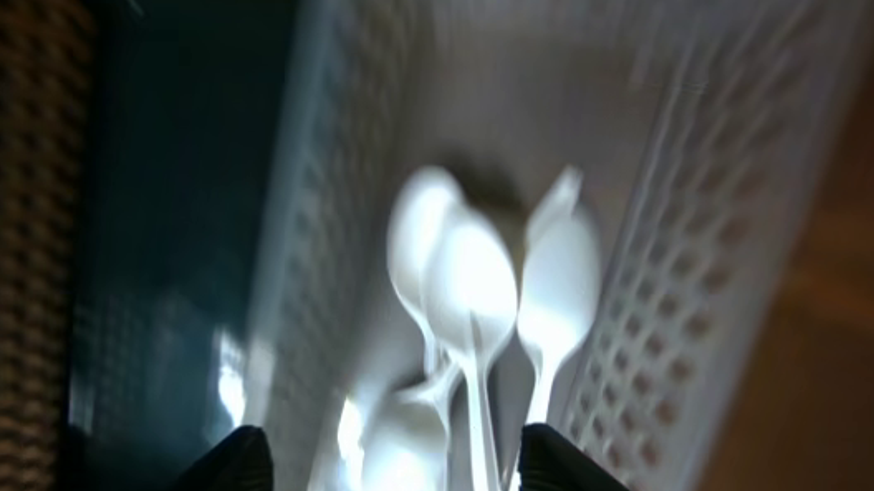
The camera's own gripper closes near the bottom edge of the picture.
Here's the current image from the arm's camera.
* **forward distance from the jaw tips along the gripper's pointing direction to the white spoon at [429, 197]:** 5.4in.
* **the white basket at [734, 52] camera distance:** 8.1in.
* **lateral correction for the white basket at [734, 52]:** Right.
* **lateral and vertical end effector move to the white spoon at [429, 197]:** Right by 0.7in, up by 0.4in.
* **wrist cam up-down from the gripper's centerline to the white basket at [734, 52]:** Up by 2.5in.
